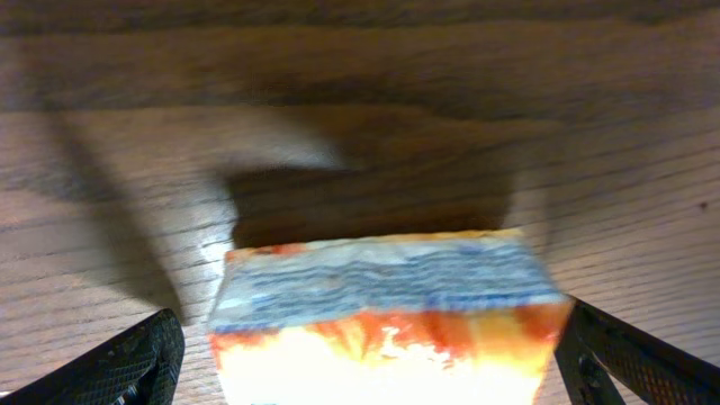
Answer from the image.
the surface at column 597, row 356–the surface at column 582, row 271 distance: 4.0 cm
the surface at column 80, row 223–the surface at column 62, row 254 distance: 1.1 cm
viewer distance to the surface at column 209, row 90: 7.3 cm
